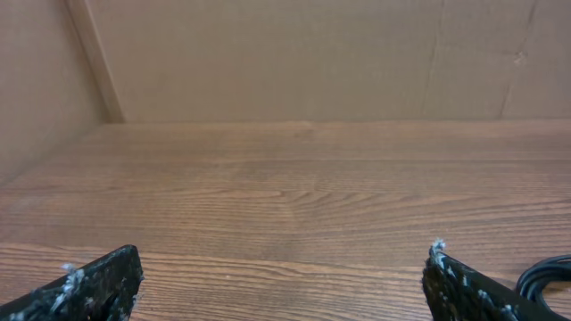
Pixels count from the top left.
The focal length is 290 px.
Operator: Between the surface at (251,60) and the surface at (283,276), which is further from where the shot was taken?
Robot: The surface at (251,60).
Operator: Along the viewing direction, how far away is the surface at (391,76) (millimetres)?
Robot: Around 561 millimeters.
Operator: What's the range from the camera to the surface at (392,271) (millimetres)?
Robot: Around 285 millimeters.
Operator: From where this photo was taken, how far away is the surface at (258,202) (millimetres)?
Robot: Around 395 millimeters.
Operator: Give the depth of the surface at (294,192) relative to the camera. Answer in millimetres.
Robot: Around 411 millimeters.
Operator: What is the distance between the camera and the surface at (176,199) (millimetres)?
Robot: Around 415 millimeters.
